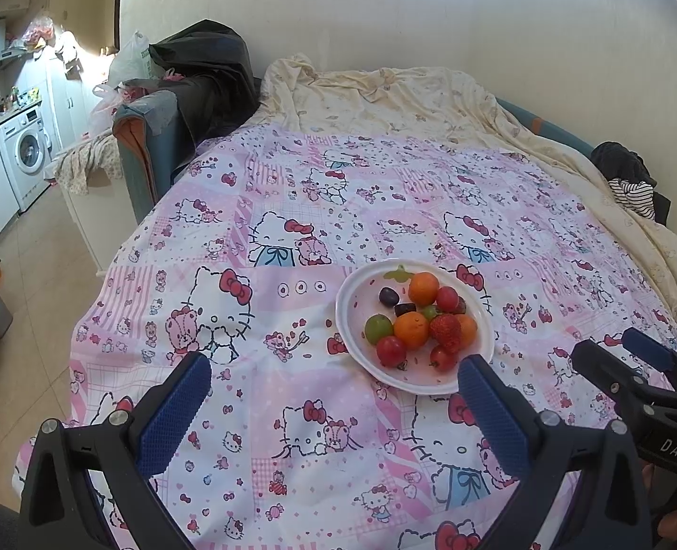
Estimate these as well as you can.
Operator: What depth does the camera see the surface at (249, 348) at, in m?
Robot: 0.291 m.
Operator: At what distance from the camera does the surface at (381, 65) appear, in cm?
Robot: 129.6 cm.
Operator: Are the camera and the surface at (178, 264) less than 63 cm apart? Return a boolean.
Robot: True
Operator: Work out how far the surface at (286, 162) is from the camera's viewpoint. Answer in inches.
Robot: 23.6 in.
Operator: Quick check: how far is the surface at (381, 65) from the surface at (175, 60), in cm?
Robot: 107.0 cm.
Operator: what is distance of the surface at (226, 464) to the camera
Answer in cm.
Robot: 19.5 cm.
